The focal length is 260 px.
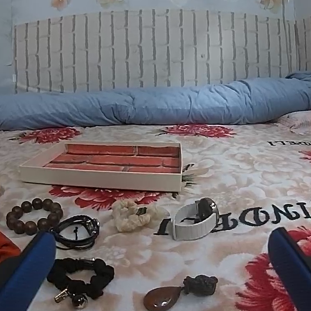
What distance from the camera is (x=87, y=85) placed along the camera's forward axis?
147.0 cm

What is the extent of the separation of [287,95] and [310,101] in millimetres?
119

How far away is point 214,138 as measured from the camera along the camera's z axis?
0.84 metres

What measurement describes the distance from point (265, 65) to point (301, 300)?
1652mm

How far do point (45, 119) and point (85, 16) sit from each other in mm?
734

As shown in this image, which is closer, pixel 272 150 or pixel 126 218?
pixel 126 218

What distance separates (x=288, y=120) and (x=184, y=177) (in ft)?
2.38

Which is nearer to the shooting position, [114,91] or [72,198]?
[72,198]

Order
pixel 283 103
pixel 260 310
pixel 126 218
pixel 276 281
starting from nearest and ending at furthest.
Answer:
1. pixel 260 310
2. pixel 276 281
3. pixel 126 218
4. pixel 283 103

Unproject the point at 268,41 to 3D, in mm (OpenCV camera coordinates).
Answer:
(717, -726, 1414)

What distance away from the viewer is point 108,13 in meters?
1.35

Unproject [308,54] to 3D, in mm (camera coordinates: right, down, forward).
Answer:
(938, -617, 1292)

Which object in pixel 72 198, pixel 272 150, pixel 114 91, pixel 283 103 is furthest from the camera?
pixel 114 91

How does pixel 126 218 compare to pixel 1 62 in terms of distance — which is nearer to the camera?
pixel 126 218

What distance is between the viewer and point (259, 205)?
385mm

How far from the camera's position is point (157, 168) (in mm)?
579

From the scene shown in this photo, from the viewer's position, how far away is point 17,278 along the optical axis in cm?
7.3

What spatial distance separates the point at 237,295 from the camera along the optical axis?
7.91 inches

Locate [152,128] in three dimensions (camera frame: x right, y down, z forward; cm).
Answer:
(-1.1, -10.9, 104.3)

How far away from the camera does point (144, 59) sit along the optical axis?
1442 millimetres

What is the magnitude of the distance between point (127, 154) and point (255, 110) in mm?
668

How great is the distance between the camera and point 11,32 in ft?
4.38

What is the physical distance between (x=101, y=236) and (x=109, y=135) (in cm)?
63.9
